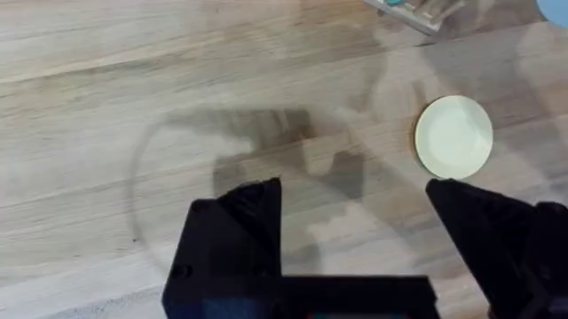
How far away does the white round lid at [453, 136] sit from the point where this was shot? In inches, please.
Close to 17.4 inches.
